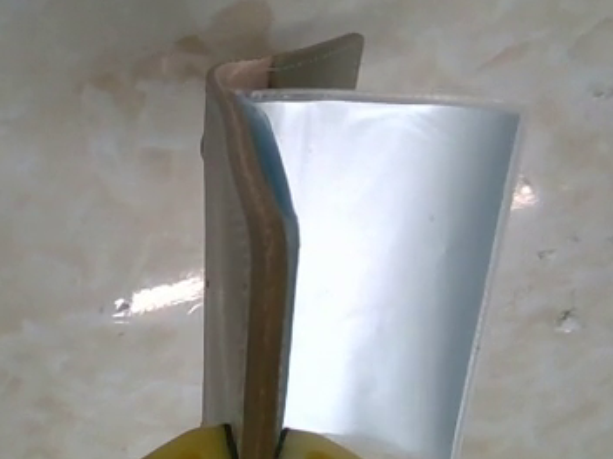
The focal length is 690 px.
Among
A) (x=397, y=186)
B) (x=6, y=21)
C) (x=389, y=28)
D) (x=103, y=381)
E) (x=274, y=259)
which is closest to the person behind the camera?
(x=274, y=259)

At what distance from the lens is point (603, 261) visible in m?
0.339

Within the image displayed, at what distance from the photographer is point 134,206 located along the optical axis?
0.944 ft

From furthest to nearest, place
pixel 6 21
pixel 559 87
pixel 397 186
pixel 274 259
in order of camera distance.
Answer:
pixel 559 87 > pixel 6 21 > pixel 397 186 > pixel 274 259

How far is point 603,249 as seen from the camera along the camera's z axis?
0.336 m

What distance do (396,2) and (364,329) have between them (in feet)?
0.519

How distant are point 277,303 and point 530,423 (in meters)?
0.339

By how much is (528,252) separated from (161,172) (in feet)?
0.571

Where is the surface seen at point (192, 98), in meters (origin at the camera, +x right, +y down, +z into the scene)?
(-0.046, -0.053, 0.274)

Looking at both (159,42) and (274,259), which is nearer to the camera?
(274,259)

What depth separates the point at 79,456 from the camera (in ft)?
1.097

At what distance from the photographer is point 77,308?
0.991 feet

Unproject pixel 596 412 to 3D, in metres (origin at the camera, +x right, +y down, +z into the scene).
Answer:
(0.153, 0.098, 0.377)

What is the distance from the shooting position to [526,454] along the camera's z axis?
38.1cm

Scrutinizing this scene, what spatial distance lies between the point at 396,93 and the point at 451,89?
24 millimetres

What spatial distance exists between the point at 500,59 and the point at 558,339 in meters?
0.148

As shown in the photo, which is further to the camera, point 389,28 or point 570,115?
point 570,115

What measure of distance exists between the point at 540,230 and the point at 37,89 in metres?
0.230

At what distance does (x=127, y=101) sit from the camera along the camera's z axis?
0.885 feet

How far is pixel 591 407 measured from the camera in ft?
1.230

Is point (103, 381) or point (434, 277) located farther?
point (103, 381)

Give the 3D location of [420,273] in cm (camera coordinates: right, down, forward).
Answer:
(2.6, 1.0, 16.1)

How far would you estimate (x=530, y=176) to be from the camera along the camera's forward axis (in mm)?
314
